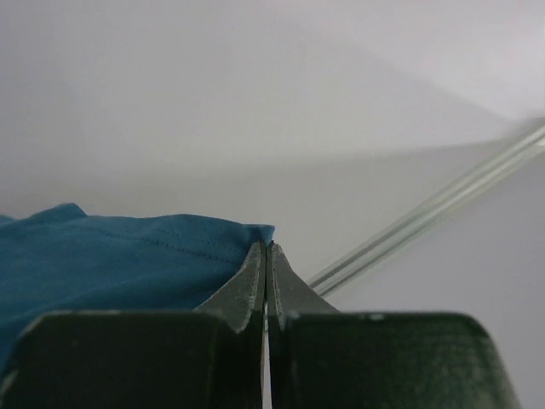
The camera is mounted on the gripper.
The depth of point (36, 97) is 29.3 cm.
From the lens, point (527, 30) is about 42.1 cm away.
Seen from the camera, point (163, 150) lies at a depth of 36.0 cm.
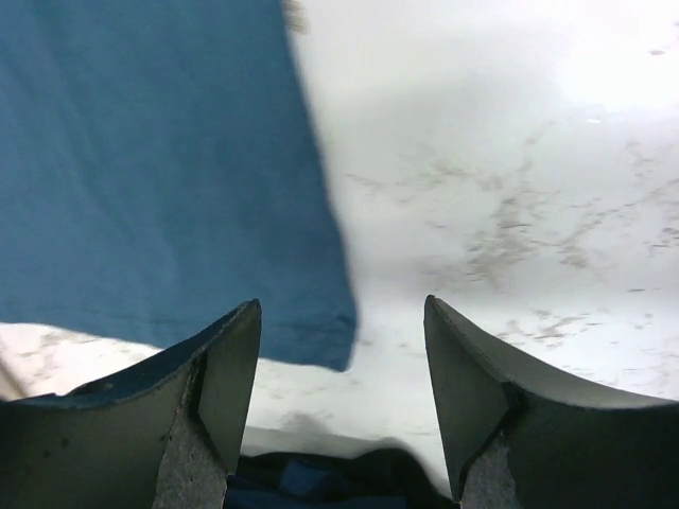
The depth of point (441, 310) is 13.0 cm.
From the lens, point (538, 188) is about 14.6 cm away.
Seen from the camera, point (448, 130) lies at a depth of 14.6 cm.
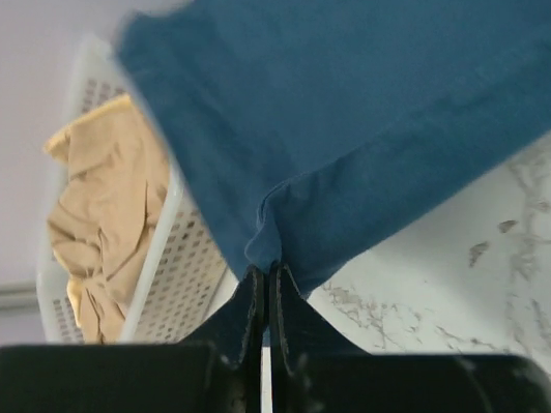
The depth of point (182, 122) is 27.7 cm.
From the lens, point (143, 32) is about 34.3 cm away.
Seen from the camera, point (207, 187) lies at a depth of 24.3 cm.
